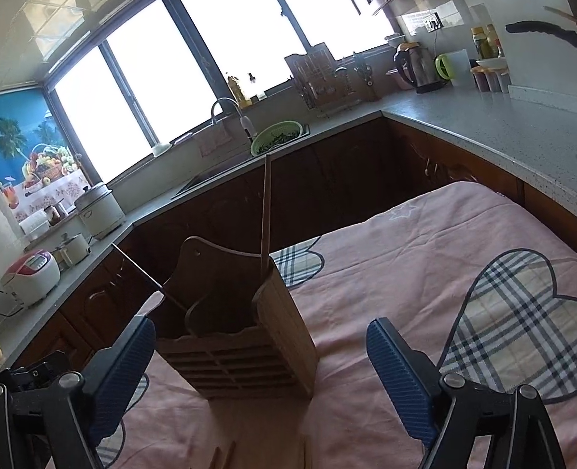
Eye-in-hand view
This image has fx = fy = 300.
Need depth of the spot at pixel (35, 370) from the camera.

0.14 m

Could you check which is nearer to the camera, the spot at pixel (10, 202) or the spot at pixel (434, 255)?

the spot at pixel (434, 255)

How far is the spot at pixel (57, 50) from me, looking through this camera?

1.36 m

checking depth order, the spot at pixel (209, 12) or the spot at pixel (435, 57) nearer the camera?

the spot at pixel (435, 57)

